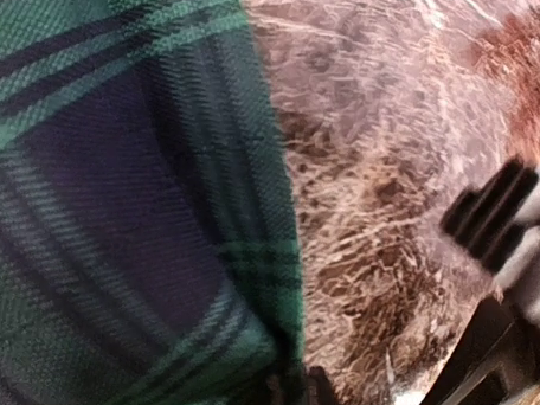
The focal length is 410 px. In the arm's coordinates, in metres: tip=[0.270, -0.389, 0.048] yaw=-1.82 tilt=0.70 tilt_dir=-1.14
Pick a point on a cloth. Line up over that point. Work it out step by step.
Cloth: pixel (110, 268)
Where the gripper would land: (236, 339)
Offset right in the image ≈ -0.040 m
Offset up in the image ≈ 0.034 m
Image right, in the arm's axes = (cos(yaw), sin(yaw)) = (cos(-1.82), sin(-1.82)) = (-0.247, -0.969)
Image up, in the arm's axes = (-sin(yaw), cos(yaw)) = (0.969, -0.247)
Move = offset right · image right + offset up · image up = -0.040 · (-0.247, -0.969) + 0.034 · (0.969, -0.247) = (0.043, 0.030) m
New position = tip + move = (0.270, -0.389) + (0.043, 0.030) = (0.313, -0.359) m
Length of the move = √(0.043² + 0.030²) = 0.052 m
Already lined up (within 0.02 m)? 0.052 ≥ 0.02, so no
